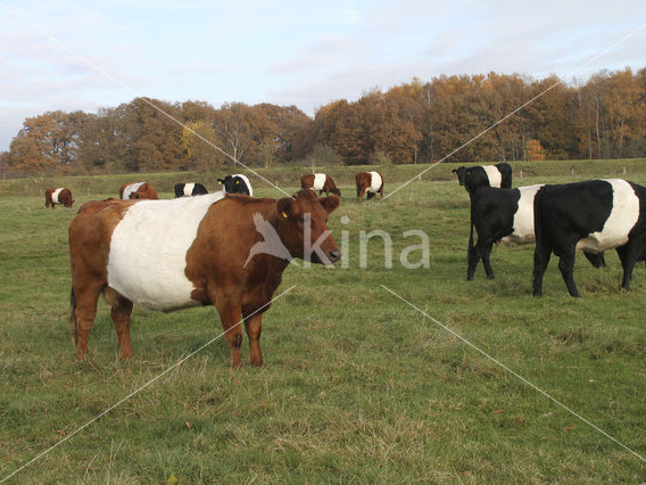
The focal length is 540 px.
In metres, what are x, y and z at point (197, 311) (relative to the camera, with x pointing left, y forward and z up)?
(2.15, 9.30, -1.18)

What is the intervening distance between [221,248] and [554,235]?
20.5ft

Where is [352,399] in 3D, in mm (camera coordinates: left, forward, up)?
(-260, 4791, -1394)

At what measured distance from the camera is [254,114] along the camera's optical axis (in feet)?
230

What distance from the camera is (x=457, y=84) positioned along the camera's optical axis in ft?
227

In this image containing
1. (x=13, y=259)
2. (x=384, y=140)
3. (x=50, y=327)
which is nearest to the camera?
(x=50, y=327)

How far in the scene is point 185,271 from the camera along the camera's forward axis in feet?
19.3

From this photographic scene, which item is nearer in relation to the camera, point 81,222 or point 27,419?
point 27,419

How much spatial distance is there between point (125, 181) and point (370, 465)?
51219 millimetres

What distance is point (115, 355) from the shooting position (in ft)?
21.3

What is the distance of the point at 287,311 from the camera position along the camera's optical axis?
29.5 feet

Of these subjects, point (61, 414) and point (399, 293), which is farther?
point (399, 293)

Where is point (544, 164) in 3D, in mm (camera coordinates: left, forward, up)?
(-19899, 47802, 7008)

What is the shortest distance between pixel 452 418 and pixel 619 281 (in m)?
6.79

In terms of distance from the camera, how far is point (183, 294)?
592 centimetres

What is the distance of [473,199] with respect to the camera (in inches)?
468

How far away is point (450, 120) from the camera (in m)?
37.9

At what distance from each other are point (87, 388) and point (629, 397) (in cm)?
506

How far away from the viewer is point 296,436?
13.1ft

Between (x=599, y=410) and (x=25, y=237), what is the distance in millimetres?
20457

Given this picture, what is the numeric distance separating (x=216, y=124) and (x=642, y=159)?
44501mm

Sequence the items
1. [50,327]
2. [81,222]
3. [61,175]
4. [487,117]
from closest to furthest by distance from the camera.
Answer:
1. [81,222]
2. [50,327]
3. [487,117]
4. [61,175]

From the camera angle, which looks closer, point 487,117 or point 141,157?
point 487,117
